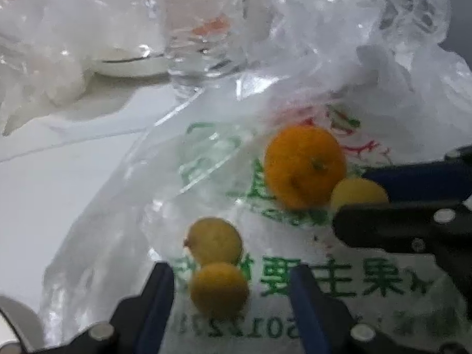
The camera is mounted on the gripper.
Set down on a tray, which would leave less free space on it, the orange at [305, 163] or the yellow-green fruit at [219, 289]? The orange.
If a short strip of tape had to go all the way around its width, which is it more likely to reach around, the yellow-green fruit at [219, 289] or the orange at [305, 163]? The yellow-green fruit.
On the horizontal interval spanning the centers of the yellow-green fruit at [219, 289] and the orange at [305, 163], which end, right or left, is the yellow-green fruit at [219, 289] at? Left.
